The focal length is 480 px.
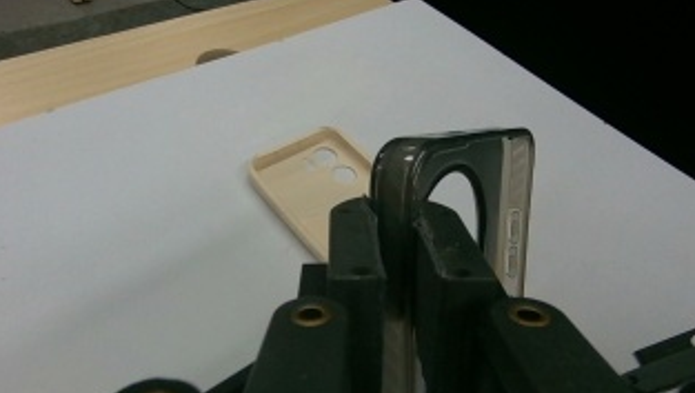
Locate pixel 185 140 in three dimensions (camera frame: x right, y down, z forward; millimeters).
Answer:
(-113, -39, 337)

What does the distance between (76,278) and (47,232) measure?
3.7cm

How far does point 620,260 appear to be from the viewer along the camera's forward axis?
1.127 ft

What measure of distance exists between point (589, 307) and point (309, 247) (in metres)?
0.187

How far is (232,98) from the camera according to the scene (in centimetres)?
37.6

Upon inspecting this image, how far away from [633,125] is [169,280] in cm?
91.1

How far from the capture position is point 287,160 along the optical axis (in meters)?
0.343

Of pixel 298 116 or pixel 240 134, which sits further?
pixel 298 116

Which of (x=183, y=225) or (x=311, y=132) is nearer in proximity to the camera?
(x=183, y=225)

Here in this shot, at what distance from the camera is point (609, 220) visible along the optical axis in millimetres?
369

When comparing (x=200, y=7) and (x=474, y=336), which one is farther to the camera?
(x=200, y=7)

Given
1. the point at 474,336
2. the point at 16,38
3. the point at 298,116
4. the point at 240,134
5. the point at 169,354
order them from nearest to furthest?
1. the point at 474,336
2. the point at 169,354
3. the point at 240,134
4. the point at 298,116
5. the point at 16,38

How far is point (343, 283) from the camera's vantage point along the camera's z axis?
77 millimetres

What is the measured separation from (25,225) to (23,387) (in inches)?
3.73

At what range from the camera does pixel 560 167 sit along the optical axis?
39.9 centimetres

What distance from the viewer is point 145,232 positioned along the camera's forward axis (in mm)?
282

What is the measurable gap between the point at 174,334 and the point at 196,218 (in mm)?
76

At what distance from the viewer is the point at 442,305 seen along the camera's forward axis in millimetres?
76

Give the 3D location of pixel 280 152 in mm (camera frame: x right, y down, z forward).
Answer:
(-46, -31, 336)

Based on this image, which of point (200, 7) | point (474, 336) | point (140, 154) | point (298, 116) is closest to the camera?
point (474, 336)

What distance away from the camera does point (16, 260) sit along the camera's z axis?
0.253 meters

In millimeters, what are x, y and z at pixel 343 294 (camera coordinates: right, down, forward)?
(-1, 16, 77)

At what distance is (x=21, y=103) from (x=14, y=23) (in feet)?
4.497
